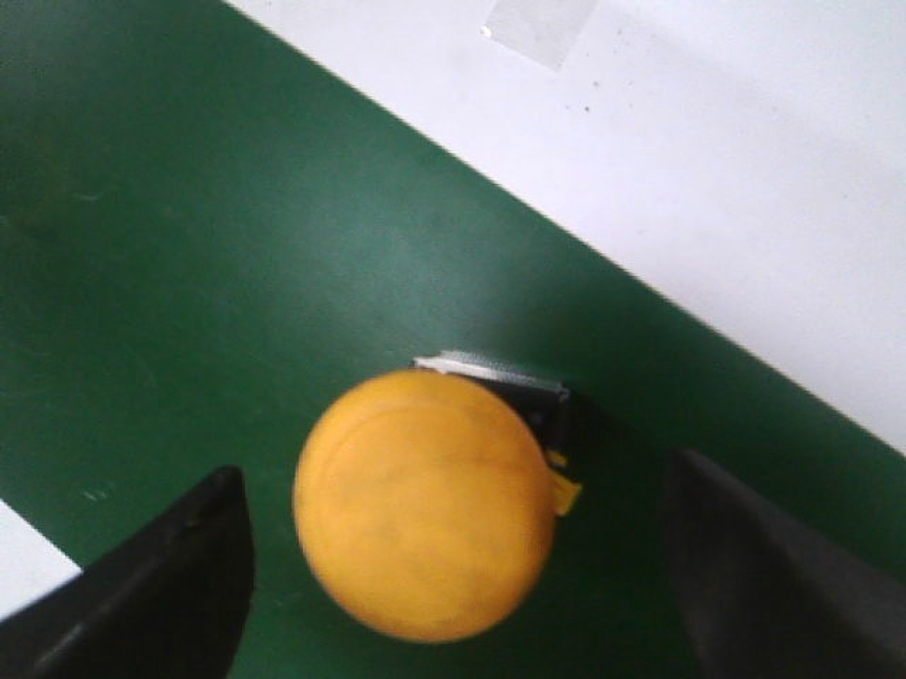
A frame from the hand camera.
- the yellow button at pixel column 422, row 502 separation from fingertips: 0.7 inches
